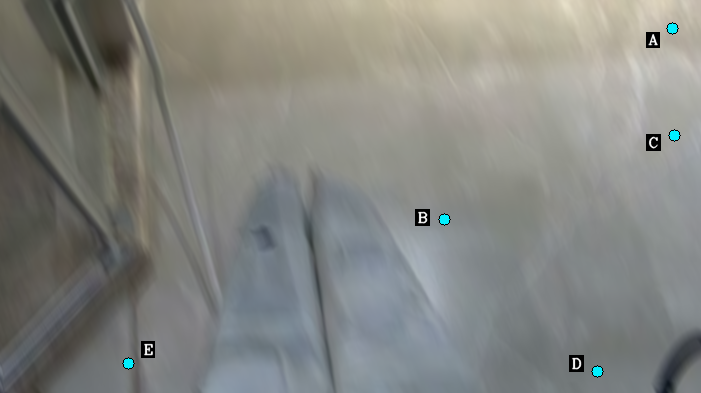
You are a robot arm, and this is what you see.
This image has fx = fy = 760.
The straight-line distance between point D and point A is 12.8 inches.
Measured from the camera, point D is 24.9 inches away.
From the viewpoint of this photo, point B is 25.8 inches away.
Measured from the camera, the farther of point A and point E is point A.
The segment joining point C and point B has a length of 8.7 inches.
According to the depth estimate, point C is 28.0 inches from the camera.
